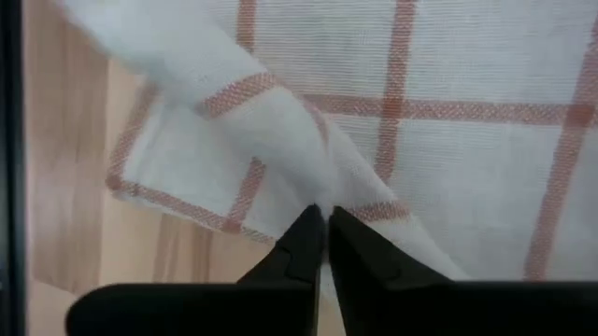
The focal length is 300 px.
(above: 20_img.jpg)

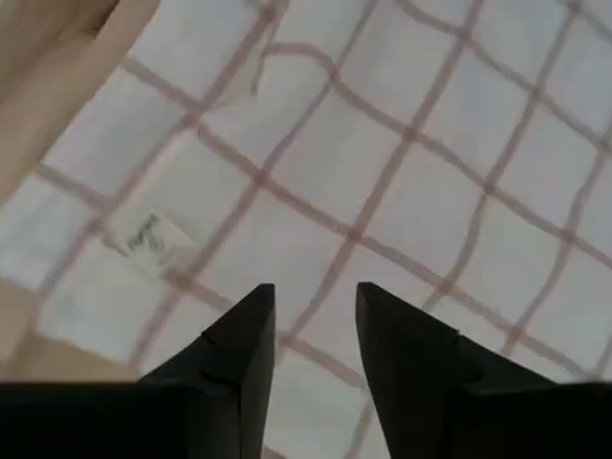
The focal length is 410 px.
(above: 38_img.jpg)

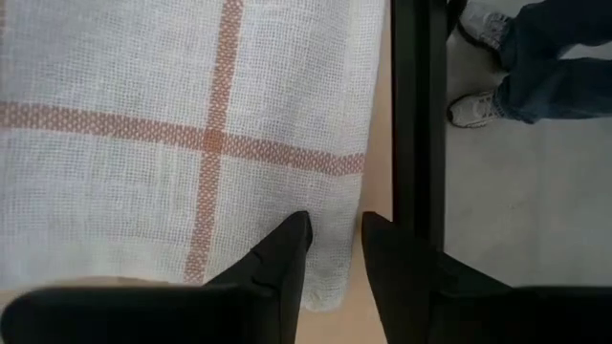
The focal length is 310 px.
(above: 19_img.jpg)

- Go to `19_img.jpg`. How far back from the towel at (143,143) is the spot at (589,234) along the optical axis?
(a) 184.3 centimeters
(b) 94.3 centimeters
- (b) 94.3 centimeters
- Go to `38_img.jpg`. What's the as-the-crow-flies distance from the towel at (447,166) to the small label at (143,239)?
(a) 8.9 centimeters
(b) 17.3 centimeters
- (b) 17.3 centimeters
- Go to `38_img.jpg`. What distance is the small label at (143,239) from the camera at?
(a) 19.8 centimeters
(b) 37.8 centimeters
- (a) 19.8 centimeters
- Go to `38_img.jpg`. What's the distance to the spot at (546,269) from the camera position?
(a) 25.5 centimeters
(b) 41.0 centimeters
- (a) 25.5 centimeters
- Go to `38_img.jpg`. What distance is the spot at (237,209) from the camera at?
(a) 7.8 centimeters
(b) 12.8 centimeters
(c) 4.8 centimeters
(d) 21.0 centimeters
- (d) 21.0 centimeters
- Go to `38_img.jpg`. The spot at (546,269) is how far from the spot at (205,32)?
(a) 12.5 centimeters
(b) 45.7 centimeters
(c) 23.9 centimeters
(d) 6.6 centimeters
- (c) 23.9 centimeters
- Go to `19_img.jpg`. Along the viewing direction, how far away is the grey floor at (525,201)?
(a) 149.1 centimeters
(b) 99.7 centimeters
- (b) 99.7 centimeters
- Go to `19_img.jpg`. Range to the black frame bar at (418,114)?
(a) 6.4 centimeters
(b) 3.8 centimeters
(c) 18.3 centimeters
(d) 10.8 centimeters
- (d) 10.8 centimeters
